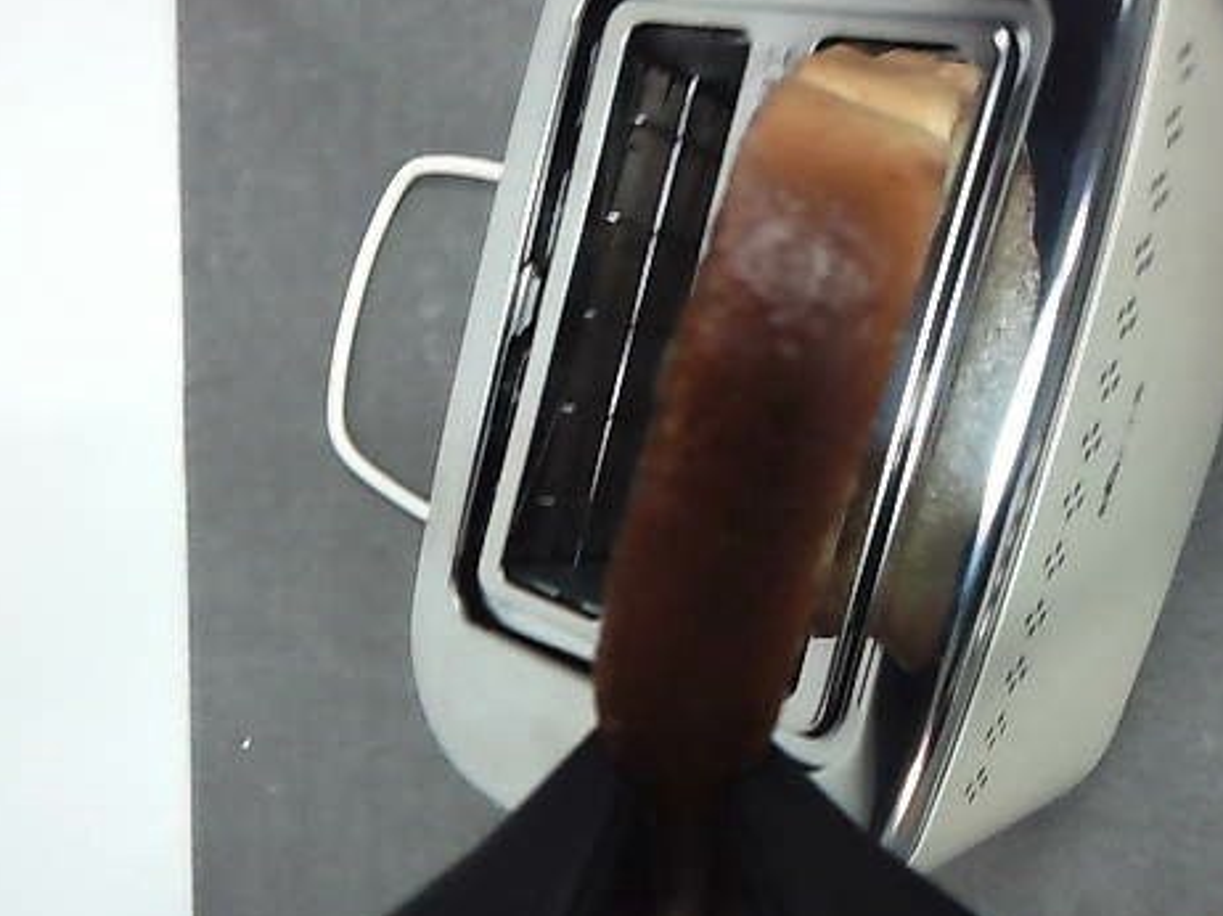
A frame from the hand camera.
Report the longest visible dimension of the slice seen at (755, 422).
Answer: approximately 66mm
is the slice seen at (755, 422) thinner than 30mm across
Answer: yes
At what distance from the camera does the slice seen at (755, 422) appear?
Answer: approximately 93mm
